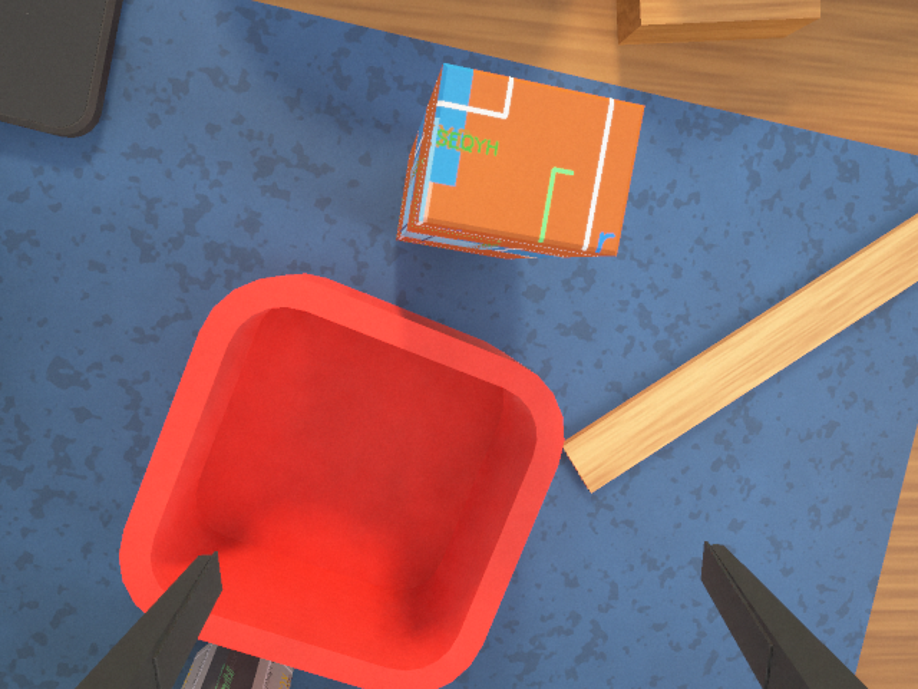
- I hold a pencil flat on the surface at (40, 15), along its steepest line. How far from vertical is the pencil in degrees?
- Roughly 90 degrees
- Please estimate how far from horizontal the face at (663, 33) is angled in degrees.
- Roughly 90 degrees
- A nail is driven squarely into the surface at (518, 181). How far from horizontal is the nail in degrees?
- Roughly 90 degrees
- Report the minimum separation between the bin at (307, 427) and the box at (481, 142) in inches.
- Roughly 0.8 inches
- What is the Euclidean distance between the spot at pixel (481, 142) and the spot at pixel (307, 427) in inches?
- Roughly 5.3 inches
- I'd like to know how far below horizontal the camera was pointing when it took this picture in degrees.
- Roughly 80 degrees
